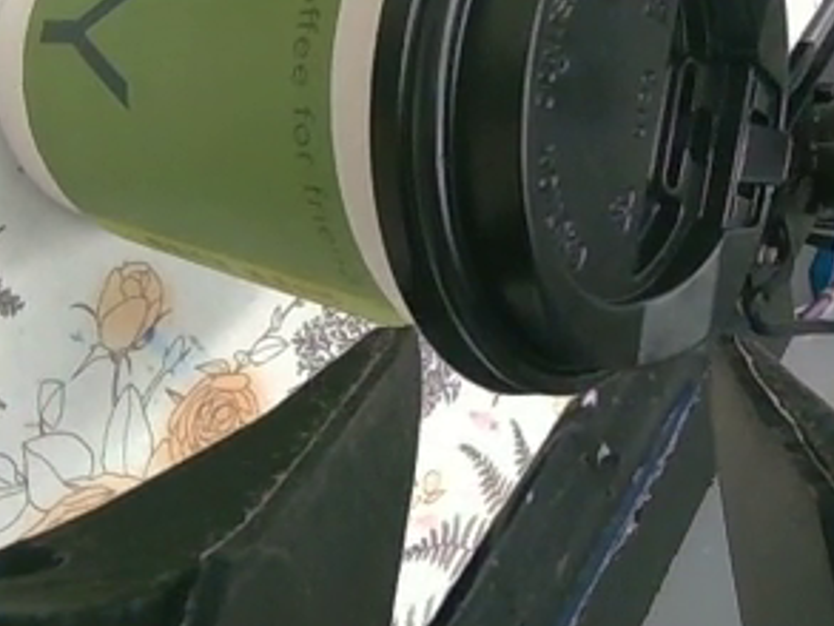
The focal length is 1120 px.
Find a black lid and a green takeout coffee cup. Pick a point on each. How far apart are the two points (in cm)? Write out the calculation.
Black lid: pixel (582, 44), depth ≈ 14.6 cm
Green takeout coffee cup: pixel (448, 86), depth ≈ 13.6 cm
Gap in the image plane ≈ 1.8 cm
Depth gap = 14.6 - 13.6 = 1.0 cm
Straight-line distance = sqrt(gap in the image plane^2 + depth gap^2) = sqrt(1.8^2 + 1.0^2) = 2.1 cm
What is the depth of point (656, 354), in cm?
16.9
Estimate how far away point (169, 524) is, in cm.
8.2
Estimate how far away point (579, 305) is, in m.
0.151
